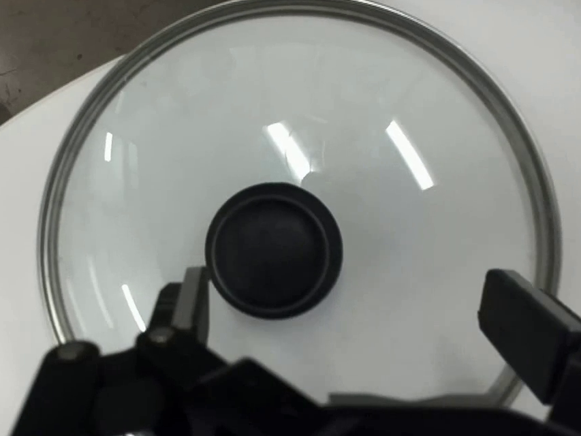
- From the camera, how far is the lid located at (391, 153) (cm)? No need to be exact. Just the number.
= 25
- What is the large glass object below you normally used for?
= Covering a pot or pan
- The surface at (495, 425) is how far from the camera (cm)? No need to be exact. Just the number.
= 9
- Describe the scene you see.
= A clear glass lid with a metal rim and a black knob lies on a white surface, with bright light reflections on the glass. Your dark gripper fingers reach in from the bottom and right of the view. A bit of brownish floor shows in the top left corner.
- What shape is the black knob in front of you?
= The black knob is round.
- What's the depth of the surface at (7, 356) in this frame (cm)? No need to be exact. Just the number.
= 26
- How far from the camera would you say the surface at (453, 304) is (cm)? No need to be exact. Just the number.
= 24
